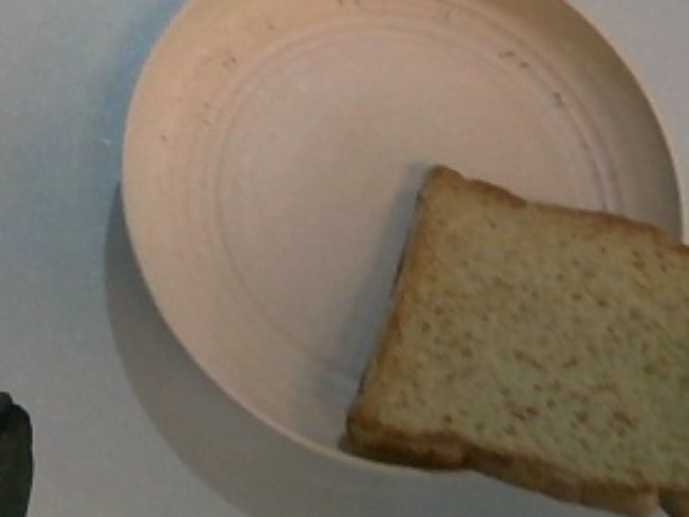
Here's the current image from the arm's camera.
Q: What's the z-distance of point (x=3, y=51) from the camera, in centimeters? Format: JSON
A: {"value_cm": 38.1}
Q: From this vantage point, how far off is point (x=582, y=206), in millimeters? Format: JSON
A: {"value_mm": 402}
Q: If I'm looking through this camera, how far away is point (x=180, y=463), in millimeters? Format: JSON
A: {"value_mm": 334}
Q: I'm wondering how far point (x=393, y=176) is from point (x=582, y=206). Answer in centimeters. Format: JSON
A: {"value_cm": 7.9}
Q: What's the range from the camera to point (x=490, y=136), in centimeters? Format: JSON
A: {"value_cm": 41.0}
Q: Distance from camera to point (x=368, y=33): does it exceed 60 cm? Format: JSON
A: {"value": false}
